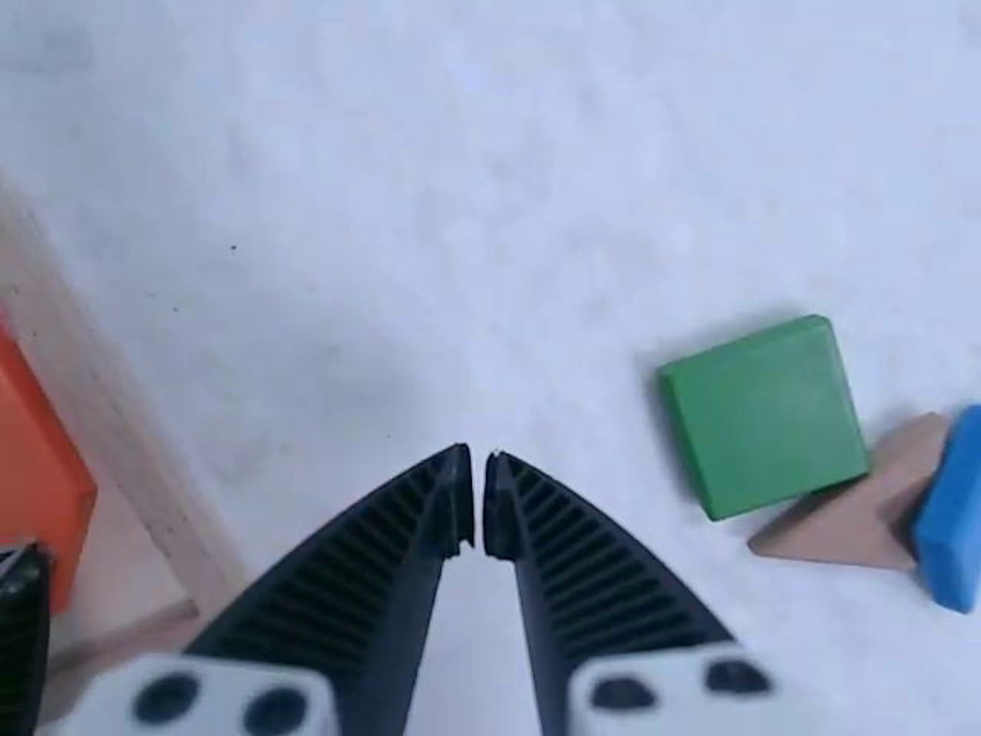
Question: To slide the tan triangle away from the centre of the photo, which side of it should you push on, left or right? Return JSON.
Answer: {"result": "left"}

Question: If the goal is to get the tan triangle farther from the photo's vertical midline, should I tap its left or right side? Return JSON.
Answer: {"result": "left"}

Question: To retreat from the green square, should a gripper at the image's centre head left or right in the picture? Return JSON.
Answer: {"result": "left"}

